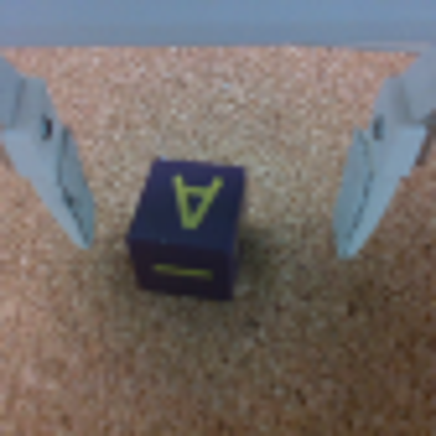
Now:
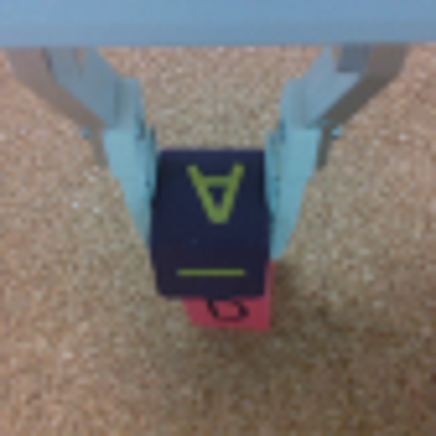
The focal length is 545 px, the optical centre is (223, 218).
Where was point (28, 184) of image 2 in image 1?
out of view
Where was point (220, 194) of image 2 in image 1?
moved
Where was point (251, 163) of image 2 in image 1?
moved
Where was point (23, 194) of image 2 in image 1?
out of view
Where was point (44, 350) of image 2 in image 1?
out of view
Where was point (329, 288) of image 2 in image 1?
out of view
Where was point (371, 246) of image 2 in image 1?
out of view
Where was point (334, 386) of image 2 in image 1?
out of view
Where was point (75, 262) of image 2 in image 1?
out of view
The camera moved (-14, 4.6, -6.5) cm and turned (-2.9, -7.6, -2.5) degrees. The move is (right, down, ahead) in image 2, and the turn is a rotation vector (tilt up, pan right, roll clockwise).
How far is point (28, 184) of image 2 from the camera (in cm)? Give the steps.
Same point in image 1: out of view, so can't triangulate
Estimated depth ~ 29.6 cm
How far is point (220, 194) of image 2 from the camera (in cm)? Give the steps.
Same point in image 1: it moved, so can't triangulate
Estimated depth ~ 16.6 cm
